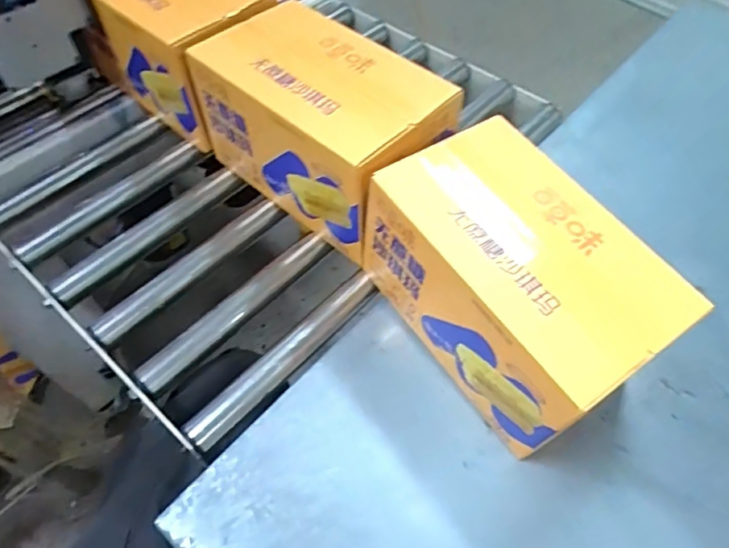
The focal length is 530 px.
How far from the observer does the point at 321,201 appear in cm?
48.4

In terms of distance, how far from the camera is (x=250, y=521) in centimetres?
40.0

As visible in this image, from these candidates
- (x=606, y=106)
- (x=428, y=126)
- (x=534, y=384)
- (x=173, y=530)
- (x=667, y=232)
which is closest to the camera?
(x=534, y=384)

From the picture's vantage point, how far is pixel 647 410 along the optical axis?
44.8 cm

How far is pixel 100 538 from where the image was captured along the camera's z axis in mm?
481

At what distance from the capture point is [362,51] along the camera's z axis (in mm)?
489

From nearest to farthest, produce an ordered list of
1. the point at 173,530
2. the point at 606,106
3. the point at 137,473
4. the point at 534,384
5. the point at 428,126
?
1. the point at 534,384
2. the point at 173,530
3. the point at 428,126
4. the point at 137,473
5. the point at 606,106

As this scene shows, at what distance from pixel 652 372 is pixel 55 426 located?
764mm

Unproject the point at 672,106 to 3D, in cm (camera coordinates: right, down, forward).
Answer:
(36.9, -20.0, 63.3)

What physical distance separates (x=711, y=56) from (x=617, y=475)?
0.540 meters

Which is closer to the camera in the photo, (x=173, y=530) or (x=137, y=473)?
(x=173, y=530)

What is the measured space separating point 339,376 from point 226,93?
0.877 ft

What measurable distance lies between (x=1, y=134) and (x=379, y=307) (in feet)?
1.619

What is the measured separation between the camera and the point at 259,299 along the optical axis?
0.503 m

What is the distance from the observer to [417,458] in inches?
16.71

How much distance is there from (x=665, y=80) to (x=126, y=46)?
0.625m

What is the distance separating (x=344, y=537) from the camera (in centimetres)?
39.1

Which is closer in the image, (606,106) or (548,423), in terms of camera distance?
(548,423)

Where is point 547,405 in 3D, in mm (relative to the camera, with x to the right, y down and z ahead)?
(120, 86, 346)

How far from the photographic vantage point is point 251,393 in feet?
1.483

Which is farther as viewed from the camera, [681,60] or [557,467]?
[681,60]

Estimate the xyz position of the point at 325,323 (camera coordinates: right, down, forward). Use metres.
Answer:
(-0.036, 0.046, 0.491)

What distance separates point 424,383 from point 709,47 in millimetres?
569
